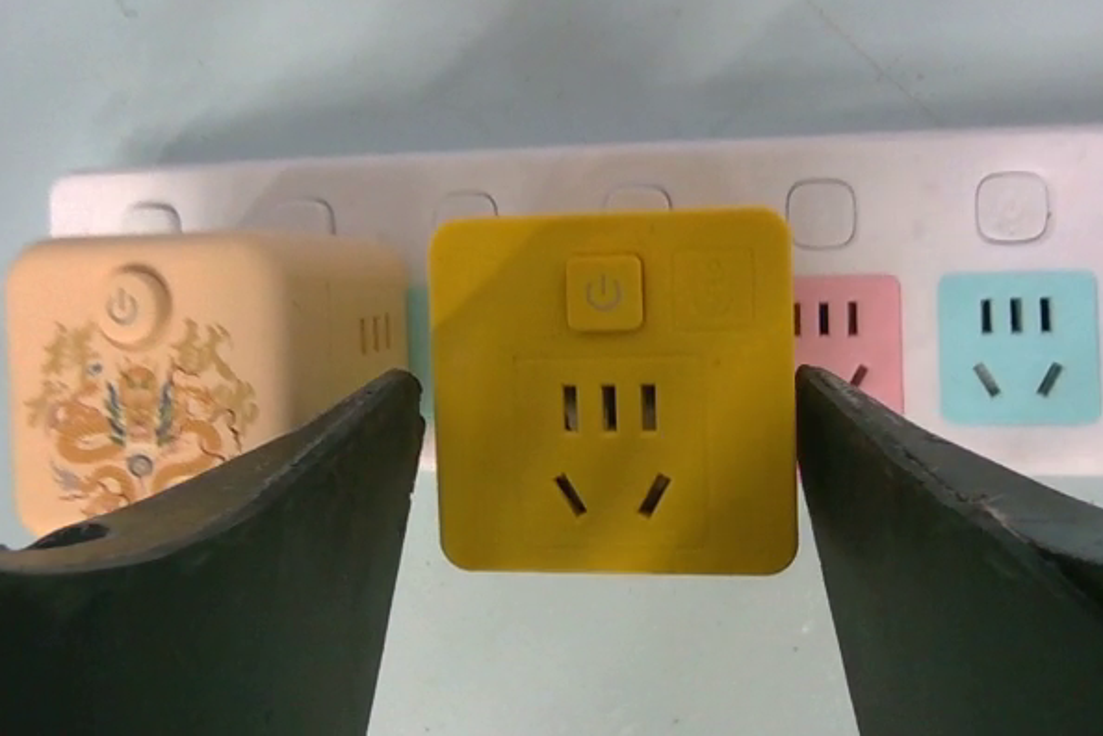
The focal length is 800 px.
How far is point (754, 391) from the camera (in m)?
0.125
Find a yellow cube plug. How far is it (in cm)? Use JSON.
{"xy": [609, 316], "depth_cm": 12.6}
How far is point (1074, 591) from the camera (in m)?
0.061
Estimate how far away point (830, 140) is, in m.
0.183
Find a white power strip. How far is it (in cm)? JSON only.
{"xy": [1031, 229], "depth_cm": 17.6}
